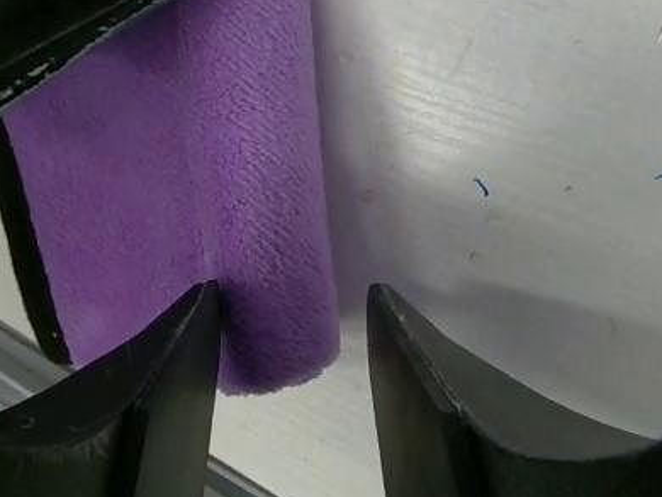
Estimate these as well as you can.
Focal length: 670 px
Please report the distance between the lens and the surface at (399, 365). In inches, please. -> 4 in or so.
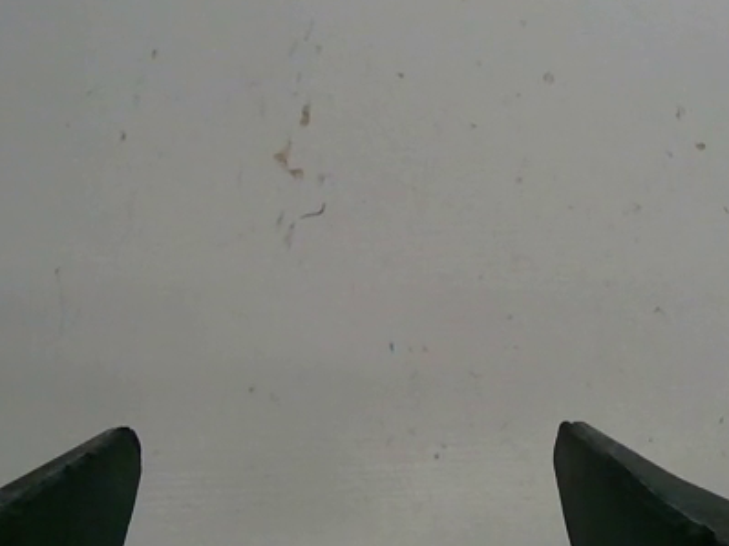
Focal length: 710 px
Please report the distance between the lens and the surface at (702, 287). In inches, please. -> 16 in or so.
